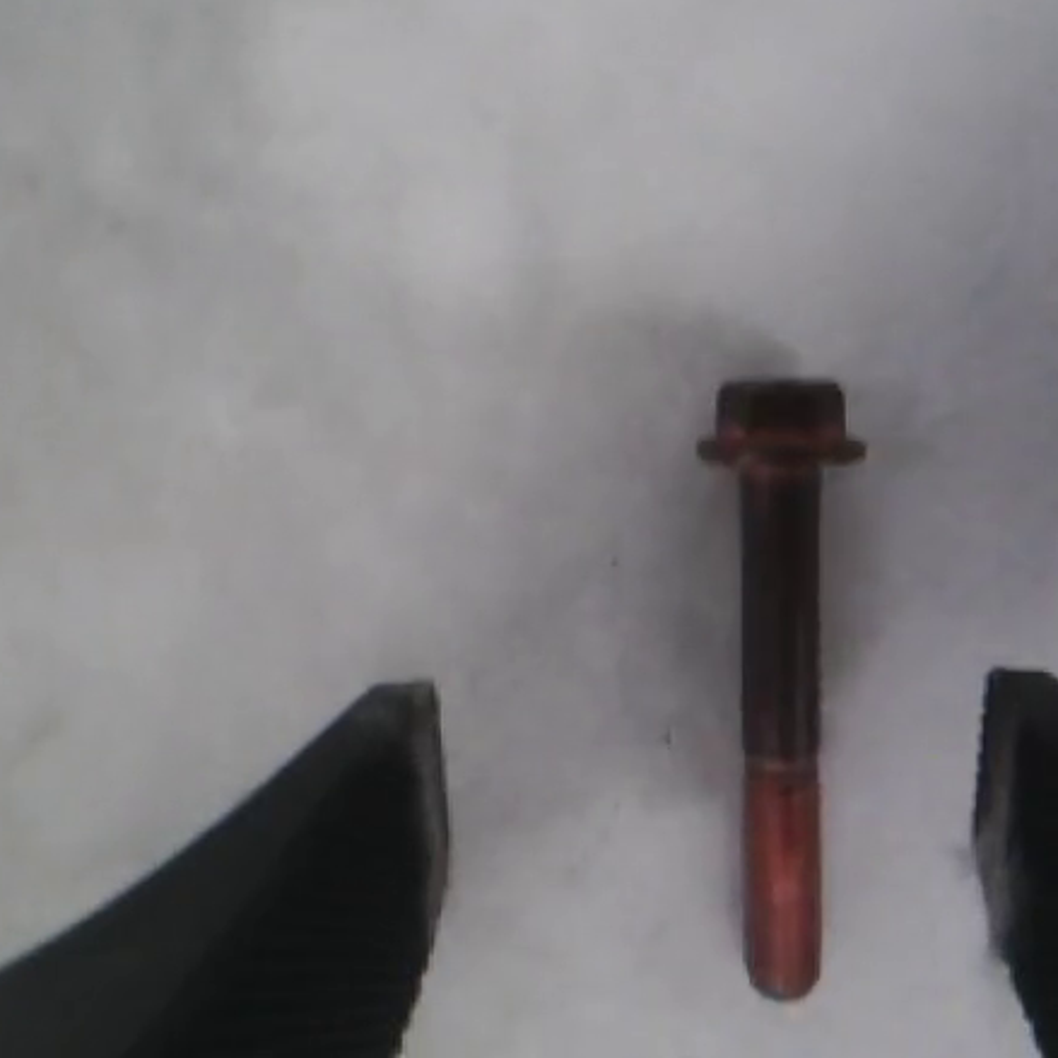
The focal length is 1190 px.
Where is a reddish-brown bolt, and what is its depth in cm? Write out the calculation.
Pixel: (784, 700)
Opposite edges: (782, 381), (782, 998)
Size in the image = 998 - 381 = 617 px
True size ≈ 7.7 cm
Distance from the camera = focal length × true size / size in the image = 1190 × 7.7 / 617 = 14.9 cm
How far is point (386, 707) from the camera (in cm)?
10.7
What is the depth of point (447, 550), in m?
0.15
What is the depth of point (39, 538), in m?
0.14
